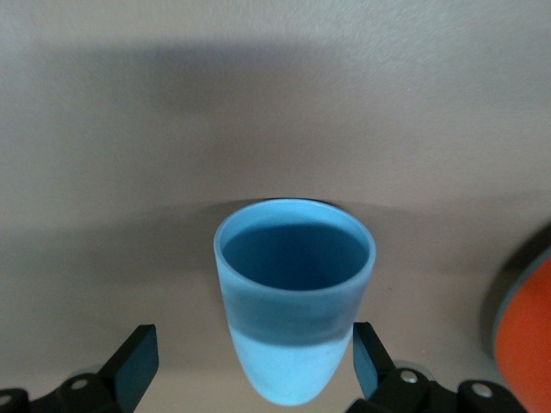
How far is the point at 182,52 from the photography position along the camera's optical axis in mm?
152

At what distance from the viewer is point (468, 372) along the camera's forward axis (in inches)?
9.46

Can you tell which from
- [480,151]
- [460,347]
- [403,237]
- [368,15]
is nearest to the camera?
[368,15]

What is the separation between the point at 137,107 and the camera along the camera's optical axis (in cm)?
16.3

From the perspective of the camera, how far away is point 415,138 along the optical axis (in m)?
0.167

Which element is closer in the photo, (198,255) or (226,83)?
(226,83)

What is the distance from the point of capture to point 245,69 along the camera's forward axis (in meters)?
0.155

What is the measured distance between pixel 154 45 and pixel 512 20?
15.9 centimetres

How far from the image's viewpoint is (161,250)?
200 mm

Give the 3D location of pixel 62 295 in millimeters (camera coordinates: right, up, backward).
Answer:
(-141, -58, -216)

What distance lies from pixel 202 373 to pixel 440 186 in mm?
208

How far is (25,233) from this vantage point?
19.7cm

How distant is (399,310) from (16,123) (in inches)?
9.58

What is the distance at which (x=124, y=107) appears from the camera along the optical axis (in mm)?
163

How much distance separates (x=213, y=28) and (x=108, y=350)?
22.5 cm

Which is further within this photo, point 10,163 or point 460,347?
point 460,347

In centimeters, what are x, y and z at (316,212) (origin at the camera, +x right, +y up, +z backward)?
(2.1, -0.2, -18.4)

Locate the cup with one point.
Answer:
(293, 285)
